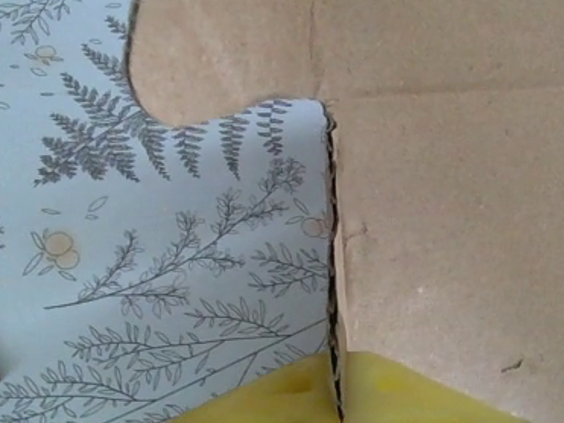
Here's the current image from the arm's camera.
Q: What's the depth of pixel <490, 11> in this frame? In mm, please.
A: 121 mm
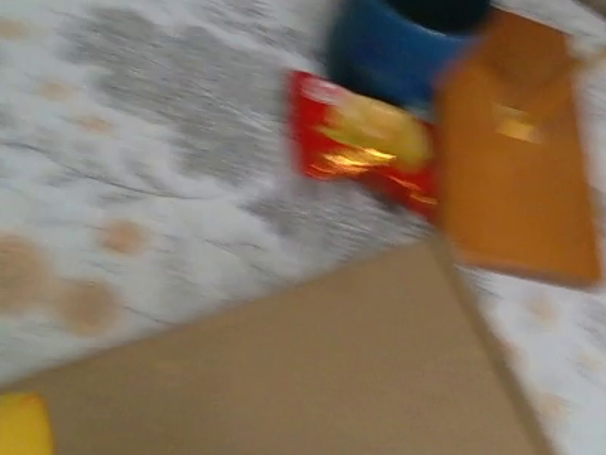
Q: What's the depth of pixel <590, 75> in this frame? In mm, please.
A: 460 mm
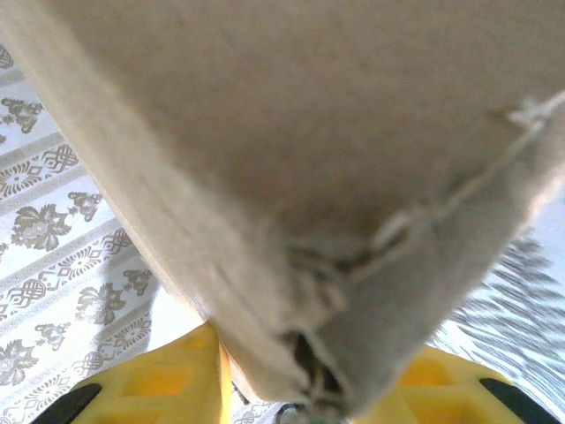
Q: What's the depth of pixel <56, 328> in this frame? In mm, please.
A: 496 mm
